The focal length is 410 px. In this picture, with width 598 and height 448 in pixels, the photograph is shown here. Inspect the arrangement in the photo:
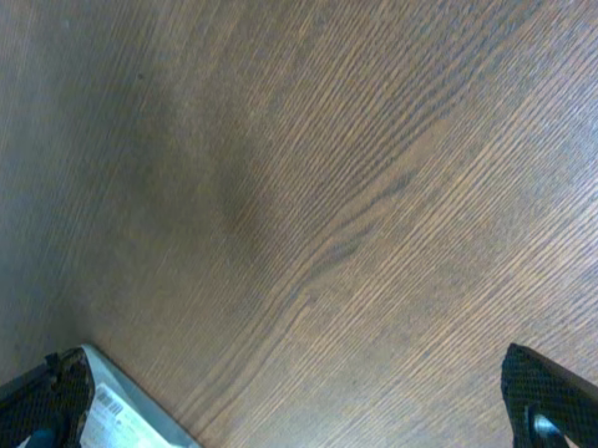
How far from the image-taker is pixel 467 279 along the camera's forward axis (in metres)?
0.23

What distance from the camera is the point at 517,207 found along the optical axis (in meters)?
0.21

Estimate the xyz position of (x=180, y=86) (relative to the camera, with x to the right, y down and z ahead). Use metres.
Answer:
(-0.078, -0.090, 0.260)

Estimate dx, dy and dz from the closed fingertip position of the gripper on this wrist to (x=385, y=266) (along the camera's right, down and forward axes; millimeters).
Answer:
(55, -9, 149)

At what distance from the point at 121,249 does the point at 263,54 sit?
184 mm

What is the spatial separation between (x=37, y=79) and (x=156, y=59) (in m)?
0.11

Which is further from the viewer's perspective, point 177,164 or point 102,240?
point 102,240

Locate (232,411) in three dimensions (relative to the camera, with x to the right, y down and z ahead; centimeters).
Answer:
(-5.2, 14.6, 31.3)

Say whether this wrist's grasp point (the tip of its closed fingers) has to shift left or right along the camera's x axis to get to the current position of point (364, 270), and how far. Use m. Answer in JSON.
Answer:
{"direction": "right", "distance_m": 0.043}

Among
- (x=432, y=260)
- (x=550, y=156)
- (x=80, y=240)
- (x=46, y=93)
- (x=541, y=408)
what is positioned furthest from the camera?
(x=80, y=240)

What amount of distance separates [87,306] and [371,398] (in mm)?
244

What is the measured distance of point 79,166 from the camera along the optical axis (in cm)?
30.6

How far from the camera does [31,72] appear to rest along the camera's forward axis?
0.983 ft

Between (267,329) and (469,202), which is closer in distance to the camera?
(469,202)

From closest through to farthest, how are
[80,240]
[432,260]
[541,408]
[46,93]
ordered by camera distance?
[541,408] < [432,260] < [46,93] < [80,240]

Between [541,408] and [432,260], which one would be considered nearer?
[541,408]

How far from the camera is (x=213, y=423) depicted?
1.059ft

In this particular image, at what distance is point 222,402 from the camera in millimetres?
314

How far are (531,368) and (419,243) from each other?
15.4 cm

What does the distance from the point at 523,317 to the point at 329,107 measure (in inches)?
6.27

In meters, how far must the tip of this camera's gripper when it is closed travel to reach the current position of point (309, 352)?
0.19

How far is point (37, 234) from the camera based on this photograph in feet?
1.11

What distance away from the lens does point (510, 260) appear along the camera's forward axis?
0.22 m

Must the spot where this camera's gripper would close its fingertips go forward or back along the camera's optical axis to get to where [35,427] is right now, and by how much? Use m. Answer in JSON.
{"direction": "back", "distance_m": 0.019}

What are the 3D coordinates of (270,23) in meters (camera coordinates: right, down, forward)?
(-0.016, -0.116, 0.231)

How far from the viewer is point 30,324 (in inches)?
14.67

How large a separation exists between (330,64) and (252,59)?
0.159 feet
